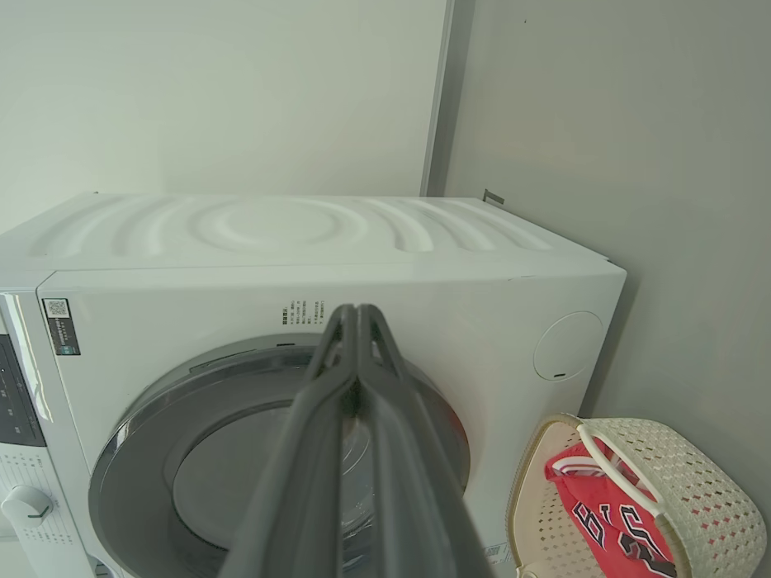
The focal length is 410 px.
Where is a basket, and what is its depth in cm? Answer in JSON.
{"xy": [707, 517], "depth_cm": 34.9}
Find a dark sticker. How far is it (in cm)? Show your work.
Location: (58, 312)
Edges: (53, 299), (68, 355)
Apparent span = √((68 − 53)² + (355 − 299)²) = 58 px
Actual span ≈ 5.7 cm
Depth = focal length × actual span / apparent span = 410 × 5.7 / 58 = 40.3 cm
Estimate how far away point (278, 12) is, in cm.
76.6
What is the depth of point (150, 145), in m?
0.83
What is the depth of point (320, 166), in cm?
91.2
